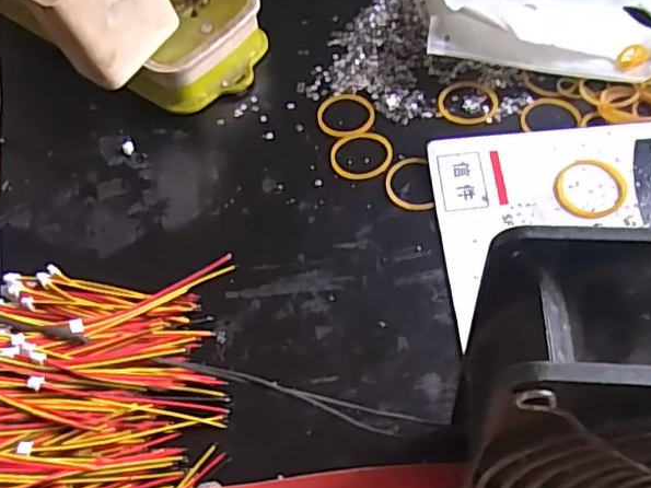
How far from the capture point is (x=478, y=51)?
1.041ft

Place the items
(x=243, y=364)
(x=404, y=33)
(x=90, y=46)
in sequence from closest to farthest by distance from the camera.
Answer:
(x=243, y=364) < (x=90, y=46) < (x=404, y=33)

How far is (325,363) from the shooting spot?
0.255m

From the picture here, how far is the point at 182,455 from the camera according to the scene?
23.6 centimetres

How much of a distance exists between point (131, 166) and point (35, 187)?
48mm

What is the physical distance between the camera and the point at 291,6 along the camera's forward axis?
381mm

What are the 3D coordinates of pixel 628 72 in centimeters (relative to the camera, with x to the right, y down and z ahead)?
(15.6, -8.8, 31.9)

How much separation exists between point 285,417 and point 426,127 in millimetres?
163

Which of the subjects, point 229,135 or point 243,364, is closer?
point 243,364

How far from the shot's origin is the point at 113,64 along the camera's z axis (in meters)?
0.300

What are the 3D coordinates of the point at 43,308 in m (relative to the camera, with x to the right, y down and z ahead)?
(-0.121, 0.027, 0.268)

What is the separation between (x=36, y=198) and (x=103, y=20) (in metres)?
0.094

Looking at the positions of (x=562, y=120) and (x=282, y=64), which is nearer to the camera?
(x=562, y=120)

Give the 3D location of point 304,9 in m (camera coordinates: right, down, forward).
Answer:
(-0.013, -0.142, 0.379)

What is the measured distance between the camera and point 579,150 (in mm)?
296

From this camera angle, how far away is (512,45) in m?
0.314

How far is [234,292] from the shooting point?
27.6cm

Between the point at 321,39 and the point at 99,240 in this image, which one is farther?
the point at 321,39

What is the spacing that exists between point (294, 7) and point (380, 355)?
23.1 centimetres

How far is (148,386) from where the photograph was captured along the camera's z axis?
24.2 cm

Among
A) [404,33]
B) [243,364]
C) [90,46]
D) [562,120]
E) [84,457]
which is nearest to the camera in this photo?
[84,457]

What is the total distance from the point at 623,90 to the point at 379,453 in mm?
223
